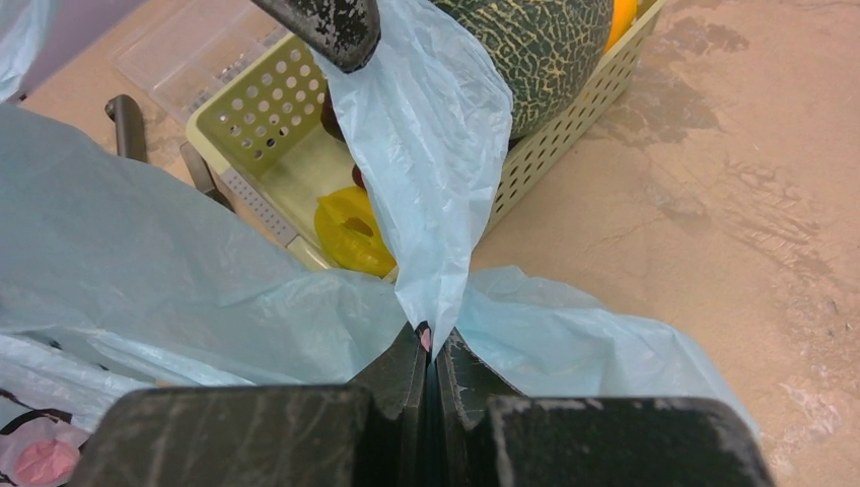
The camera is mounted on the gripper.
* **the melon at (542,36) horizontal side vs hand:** right
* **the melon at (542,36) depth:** 0.181 metres
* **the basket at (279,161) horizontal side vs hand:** left
